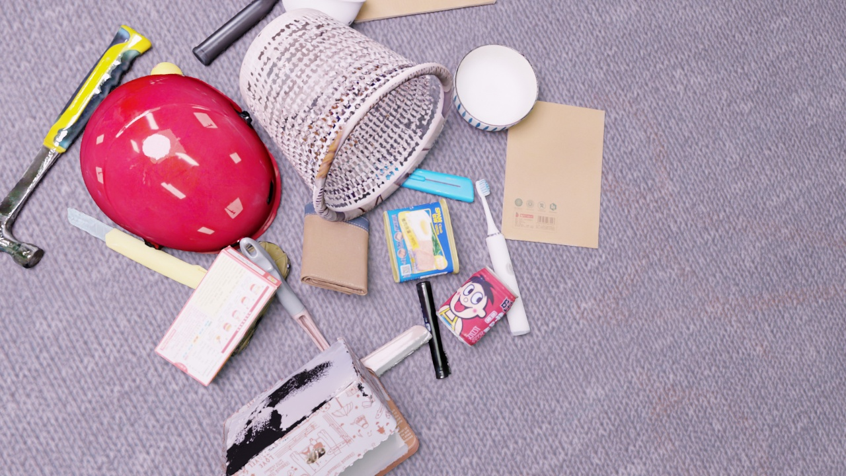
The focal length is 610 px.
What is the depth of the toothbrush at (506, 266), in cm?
84.2
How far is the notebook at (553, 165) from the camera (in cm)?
87.8
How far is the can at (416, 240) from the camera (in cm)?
81.0
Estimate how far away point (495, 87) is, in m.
0.811
